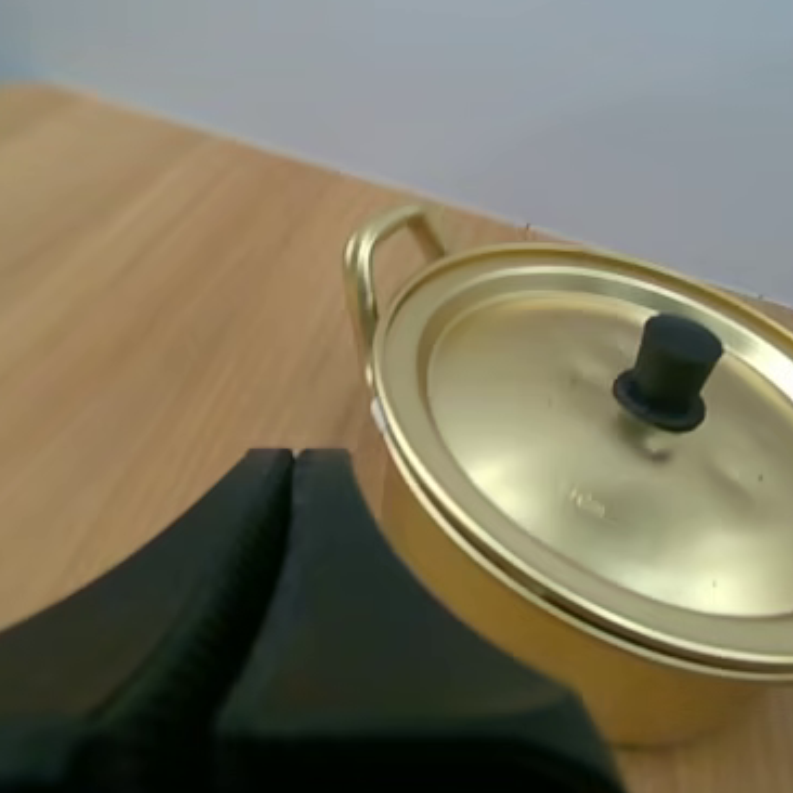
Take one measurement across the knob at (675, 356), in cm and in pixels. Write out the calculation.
Actual span: about 3.3 cm
Edges: (649, 426), (690, 318)
Apparent span = sqrt((690 - 649)^2 + (426 - 318)^2) = 116 px
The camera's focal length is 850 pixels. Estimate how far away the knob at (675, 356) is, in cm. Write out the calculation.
Distance = focal length * actual span / apparent span = 850 * 3.3 / 116 = 24.2 cm
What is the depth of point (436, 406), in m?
0.241
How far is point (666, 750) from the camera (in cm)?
24.0
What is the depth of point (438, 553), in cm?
22.0
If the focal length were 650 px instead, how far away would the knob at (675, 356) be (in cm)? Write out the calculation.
Distance = focal length * actual span / apparent span = 650 * 3.3 / 116 = 18.5 cm
